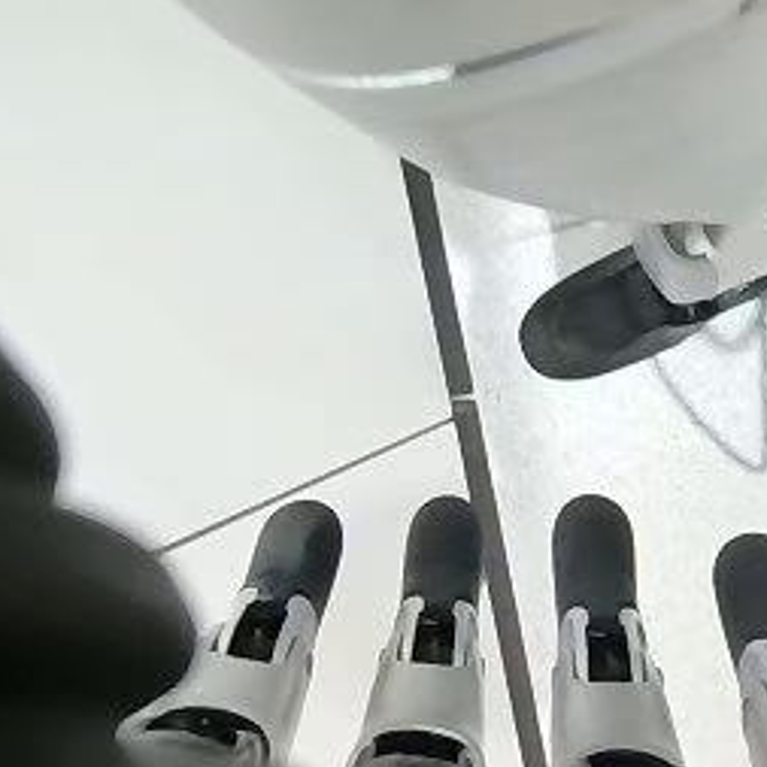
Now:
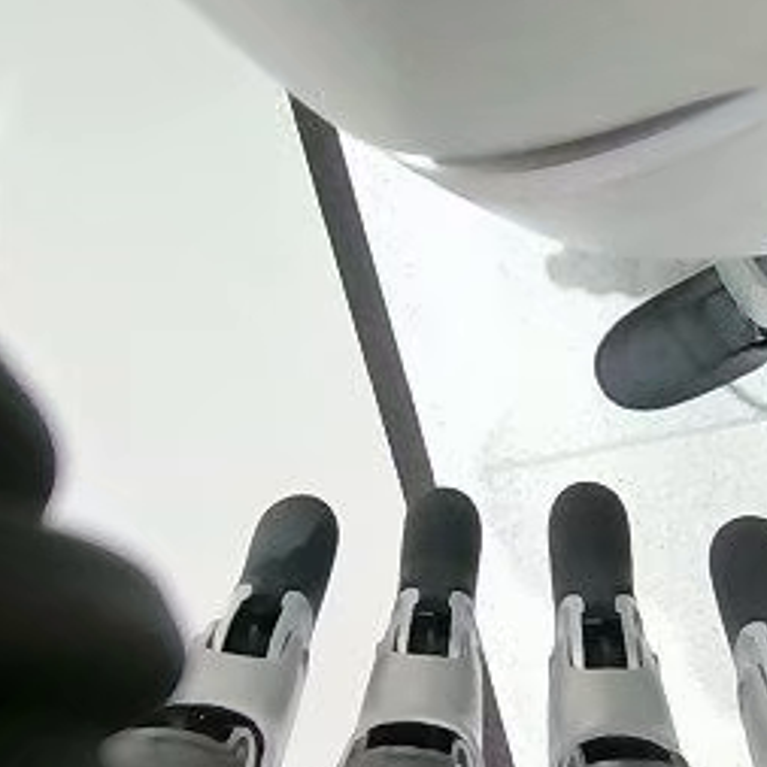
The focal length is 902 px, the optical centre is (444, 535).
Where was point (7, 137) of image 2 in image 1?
out of view
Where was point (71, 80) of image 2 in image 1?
out of view
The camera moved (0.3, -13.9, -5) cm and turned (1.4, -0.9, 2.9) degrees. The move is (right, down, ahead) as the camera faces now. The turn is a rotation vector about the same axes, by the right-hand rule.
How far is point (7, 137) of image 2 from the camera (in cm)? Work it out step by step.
Match in image 1: out of view, so can't triangulate
Estimated depth ~ 34.8 cm
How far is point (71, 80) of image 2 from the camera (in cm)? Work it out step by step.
Match in image 1: out of view, so can't triangulate
Estimated depth ~ 38.0 cm
